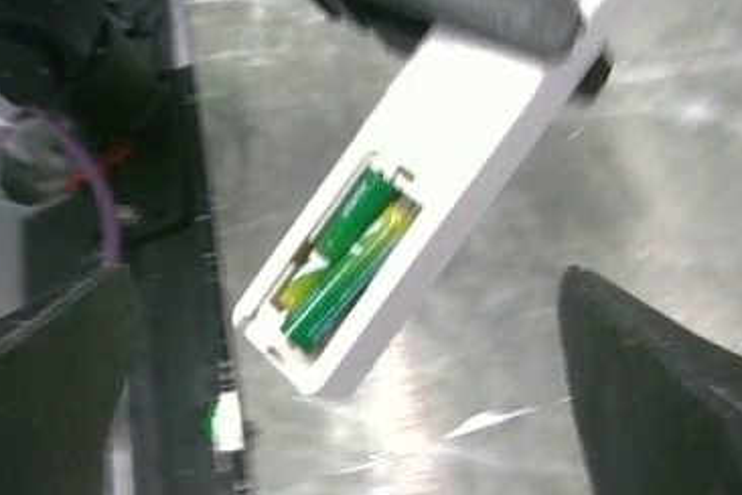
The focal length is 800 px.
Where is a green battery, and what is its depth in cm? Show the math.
Position in the image: (323, 311)
Endpoints: (293, 341), (412, 210)
Size in the image = sqrt((412 - 293)**2 + (341 - 210)**2) = 177 px
Real size ~ 4.5 cm
Distance from the camera = focal length * real size / size in the image = 800 * 4.5 / 177 = 20.3 cm
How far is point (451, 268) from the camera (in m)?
0.397
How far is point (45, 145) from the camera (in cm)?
50.8
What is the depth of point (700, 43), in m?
0.408
